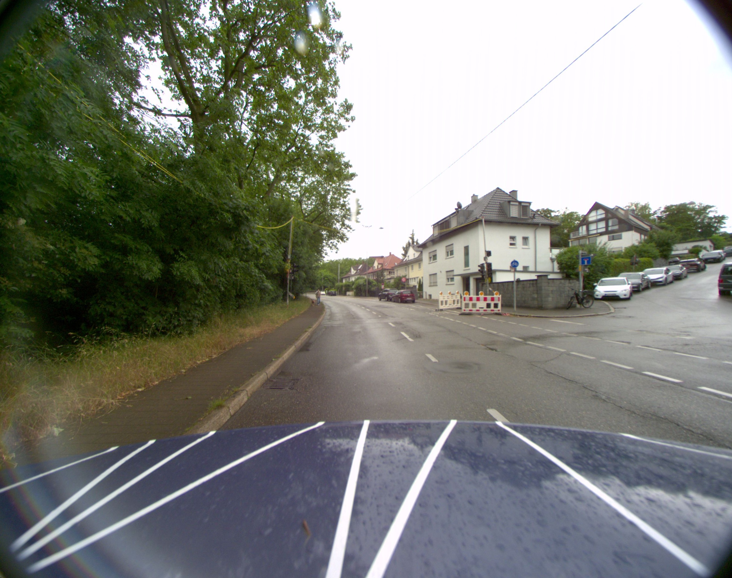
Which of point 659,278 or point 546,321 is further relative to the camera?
point 659,278

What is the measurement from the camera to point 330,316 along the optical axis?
16253mm

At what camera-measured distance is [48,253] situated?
3.69m

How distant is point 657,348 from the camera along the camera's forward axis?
635 centimetres

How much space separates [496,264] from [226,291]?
22.9 m

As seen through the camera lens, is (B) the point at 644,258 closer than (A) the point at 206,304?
No

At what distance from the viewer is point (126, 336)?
5816 millimetres

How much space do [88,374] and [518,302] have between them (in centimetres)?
1843

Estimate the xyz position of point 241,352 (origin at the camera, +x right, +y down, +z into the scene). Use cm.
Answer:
(-322, 156, 655)

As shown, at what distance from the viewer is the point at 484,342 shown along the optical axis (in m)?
7.99

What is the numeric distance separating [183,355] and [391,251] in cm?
7466

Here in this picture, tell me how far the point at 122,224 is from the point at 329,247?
25820 mm

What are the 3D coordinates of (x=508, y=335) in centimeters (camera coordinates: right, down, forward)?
(487, 150, 888)

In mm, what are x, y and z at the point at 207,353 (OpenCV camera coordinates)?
(-3661, 1401, 5878)

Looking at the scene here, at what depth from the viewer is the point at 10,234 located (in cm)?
314

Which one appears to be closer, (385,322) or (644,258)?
(385,322)

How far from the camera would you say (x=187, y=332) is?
7.35 meters

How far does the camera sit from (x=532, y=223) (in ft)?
80.0

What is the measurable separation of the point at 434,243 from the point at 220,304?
2736 cm

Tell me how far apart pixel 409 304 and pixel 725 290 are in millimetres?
20421

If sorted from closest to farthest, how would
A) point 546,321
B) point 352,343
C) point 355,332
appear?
1. point 352,343
2. point 355,332
3. point 546,321

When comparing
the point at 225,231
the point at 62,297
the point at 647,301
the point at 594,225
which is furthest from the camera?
the point at 594,225

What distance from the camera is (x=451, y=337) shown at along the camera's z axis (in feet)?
29.2
